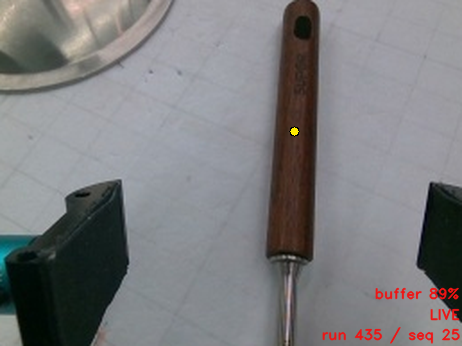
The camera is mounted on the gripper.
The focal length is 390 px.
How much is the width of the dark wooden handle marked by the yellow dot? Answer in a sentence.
Edge to edge, the dark wooden handle marked by the yellow dot spans 0.6 inches.

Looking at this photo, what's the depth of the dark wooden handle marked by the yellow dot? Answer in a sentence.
The z-distance from the camera to the dark wooden handle marked by the yellow dot is 6.2 inches.

